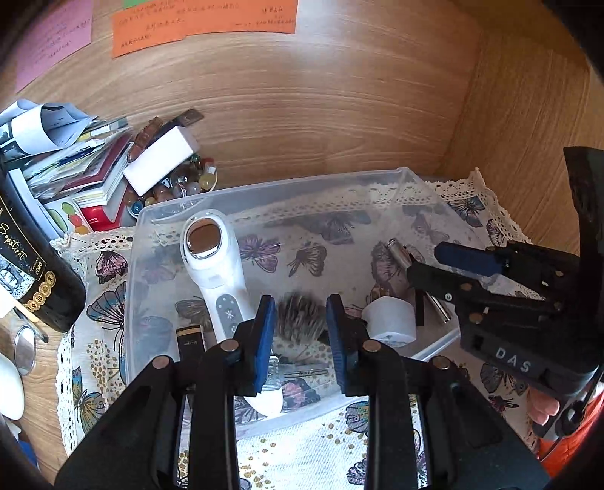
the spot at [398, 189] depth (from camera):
0.237 meters
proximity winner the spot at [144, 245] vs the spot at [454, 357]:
the spot at [144, 245]
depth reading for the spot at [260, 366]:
0.073 meters
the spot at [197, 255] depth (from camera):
0.141 meters
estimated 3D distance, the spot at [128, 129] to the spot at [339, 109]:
0.256 meters
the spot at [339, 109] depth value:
0.268 meters
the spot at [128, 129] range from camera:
0.164 meters
